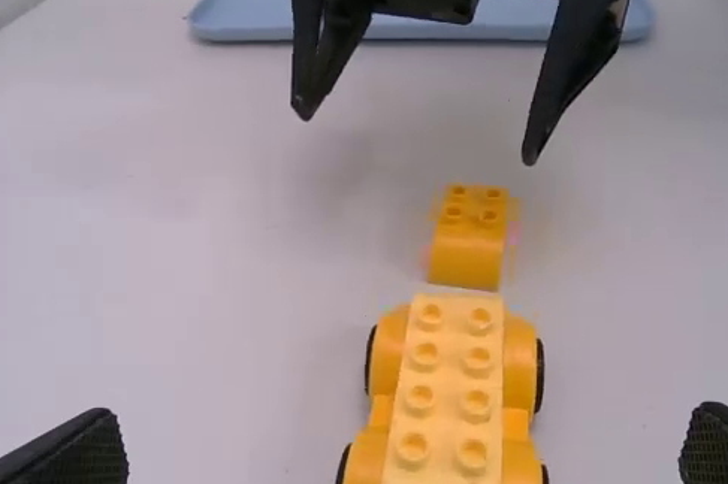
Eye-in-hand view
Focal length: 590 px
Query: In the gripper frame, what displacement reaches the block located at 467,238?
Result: Right: 0.027 m / down: 0.044 m / forward: 0.156 m.
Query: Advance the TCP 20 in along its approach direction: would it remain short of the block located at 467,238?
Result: Nope.
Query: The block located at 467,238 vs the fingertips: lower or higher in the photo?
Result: Higher.
